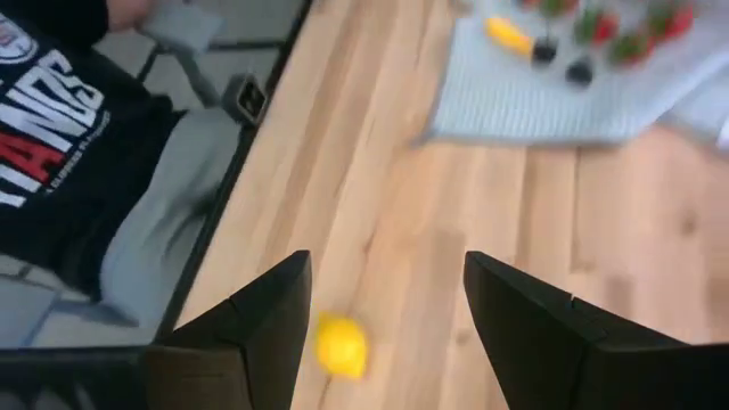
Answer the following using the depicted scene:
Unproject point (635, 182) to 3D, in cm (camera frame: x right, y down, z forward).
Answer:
(23.7, -1.9, 31.7)

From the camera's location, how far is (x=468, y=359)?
0.970ft

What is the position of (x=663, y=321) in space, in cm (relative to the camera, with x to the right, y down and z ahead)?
(22.2, 8.7, 27.0)

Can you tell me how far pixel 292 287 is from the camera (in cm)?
8.4

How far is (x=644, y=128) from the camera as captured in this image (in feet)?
1.05

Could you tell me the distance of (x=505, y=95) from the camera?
39.0 cm

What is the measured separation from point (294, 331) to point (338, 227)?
295 mm

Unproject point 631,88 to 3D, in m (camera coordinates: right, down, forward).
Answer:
(0.251, -0.108, 0.341)

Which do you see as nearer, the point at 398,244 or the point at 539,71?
the point at 398,244

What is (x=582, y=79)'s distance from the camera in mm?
366

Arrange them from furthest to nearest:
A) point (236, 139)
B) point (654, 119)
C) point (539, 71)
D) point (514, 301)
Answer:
1. point (236, 139)
2. point (539, 71)
3. point (654, 119)
4. point (514, 301)

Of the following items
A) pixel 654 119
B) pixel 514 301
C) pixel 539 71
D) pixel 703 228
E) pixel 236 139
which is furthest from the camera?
pixel 236 139

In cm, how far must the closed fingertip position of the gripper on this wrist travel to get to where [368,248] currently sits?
25.4

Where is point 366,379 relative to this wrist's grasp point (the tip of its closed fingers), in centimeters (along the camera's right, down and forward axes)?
(-0.7, 12.9, 20.2)

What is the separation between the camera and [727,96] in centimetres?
32.0

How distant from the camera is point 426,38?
459 millimetres

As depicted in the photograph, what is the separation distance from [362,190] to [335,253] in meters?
0.07

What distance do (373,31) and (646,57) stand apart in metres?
0.31

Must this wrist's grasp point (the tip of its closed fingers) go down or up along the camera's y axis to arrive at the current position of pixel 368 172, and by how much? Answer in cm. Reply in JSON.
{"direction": "up", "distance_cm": 5.3}

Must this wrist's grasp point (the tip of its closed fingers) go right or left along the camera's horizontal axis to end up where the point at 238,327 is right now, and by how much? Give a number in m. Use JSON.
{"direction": "left", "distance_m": 0.032}

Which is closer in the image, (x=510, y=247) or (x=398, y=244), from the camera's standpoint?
(x=510, y=247)

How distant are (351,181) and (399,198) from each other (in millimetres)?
58

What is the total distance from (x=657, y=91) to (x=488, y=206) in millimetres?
180

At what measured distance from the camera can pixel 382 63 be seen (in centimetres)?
46.2

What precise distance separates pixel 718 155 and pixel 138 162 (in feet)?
2.13

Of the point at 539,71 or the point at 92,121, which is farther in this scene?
the point at 92,121

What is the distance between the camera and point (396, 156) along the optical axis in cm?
39.8
